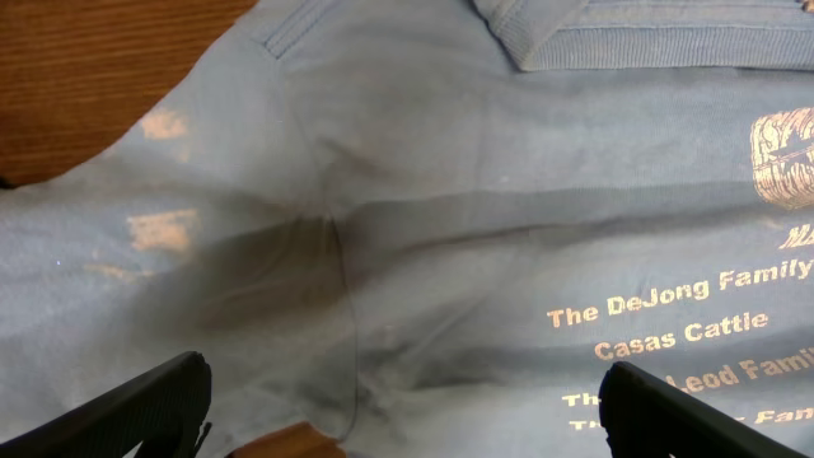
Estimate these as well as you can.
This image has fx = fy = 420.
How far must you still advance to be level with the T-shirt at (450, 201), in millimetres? about 97 millimetres
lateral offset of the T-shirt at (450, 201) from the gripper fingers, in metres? right by 0.019 metres
